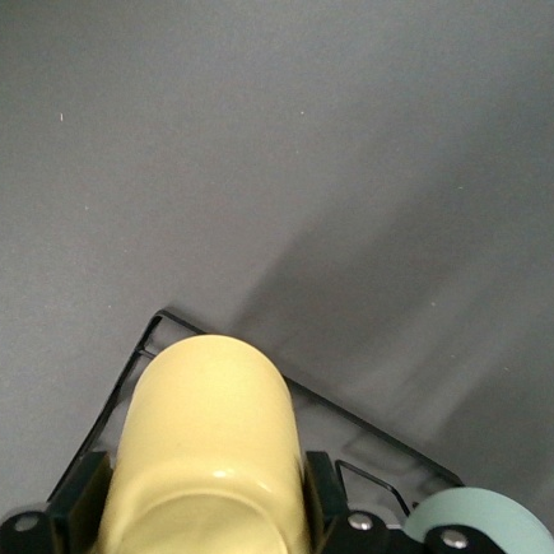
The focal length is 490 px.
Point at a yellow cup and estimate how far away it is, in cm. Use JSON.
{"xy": [204, 522], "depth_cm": 12.5}
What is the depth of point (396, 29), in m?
0.272
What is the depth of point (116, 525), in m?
0.128
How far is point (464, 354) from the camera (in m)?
0.304
